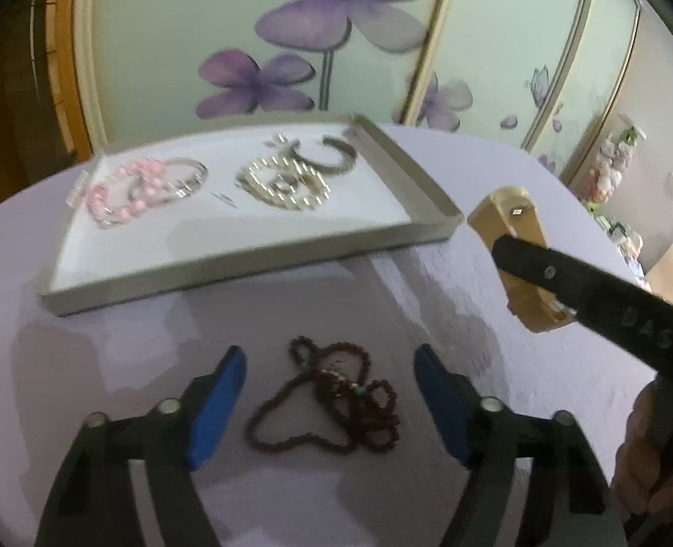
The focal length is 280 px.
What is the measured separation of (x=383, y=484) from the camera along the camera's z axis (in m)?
0.102

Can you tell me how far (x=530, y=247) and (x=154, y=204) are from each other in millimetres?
251

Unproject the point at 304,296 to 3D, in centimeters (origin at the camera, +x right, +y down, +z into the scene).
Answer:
(-1.8, 1.3, 16.0)

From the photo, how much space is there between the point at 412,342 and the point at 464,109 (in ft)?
3.235

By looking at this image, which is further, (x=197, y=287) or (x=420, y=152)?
(x=420, y=152)

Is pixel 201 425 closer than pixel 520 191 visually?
Yes

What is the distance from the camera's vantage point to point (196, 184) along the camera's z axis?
20.3 centimetres

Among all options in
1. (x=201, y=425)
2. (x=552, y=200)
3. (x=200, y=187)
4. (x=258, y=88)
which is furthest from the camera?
(x=258, y=88)

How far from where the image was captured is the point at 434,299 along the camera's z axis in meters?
0.176

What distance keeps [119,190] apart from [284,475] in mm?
253

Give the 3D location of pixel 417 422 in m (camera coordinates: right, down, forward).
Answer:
(0.042, 0.076, 0.125)

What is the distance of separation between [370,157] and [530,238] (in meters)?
0.185

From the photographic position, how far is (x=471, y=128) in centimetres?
87.8

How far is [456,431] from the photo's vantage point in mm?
69

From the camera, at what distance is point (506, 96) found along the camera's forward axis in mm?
778

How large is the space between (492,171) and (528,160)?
0.227 m

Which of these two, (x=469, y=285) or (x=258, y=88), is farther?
(x=258, y=88)

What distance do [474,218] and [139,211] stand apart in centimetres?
23.4

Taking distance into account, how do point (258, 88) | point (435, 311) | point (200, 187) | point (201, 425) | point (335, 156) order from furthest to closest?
point (258, 88) → point (335, 156) → point (200, 187) → point (435, 311) → point (201, 425)

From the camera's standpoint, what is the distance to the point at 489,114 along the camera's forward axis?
84.2 centimetres

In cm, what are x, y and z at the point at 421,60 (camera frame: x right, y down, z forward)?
(23.2, -57.9, 57.1)

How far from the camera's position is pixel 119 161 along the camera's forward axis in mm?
205

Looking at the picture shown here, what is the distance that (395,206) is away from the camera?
0.749 ft
